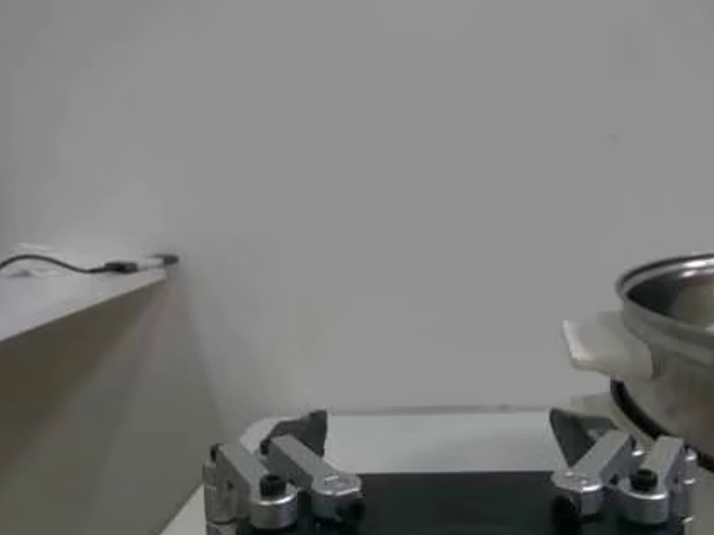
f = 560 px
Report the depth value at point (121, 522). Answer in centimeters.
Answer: Point (121, 522) sits 83.3 cm from the camera.
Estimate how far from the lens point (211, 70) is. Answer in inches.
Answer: From the lens, point (211, 70) is about 27.4 in away.
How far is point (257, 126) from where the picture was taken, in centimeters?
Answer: Looking through the camera, point (257, 126) is about 69.5 cm away.
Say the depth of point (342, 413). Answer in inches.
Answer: The distance from the camera to point (342, 413) is 28.7 in.
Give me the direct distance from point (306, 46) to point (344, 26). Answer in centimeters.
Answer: A straight line from point (306, 46) to point (344, 26) would be 5.0 cm long.
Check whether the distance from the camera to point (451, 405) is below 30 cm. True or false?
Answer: False.
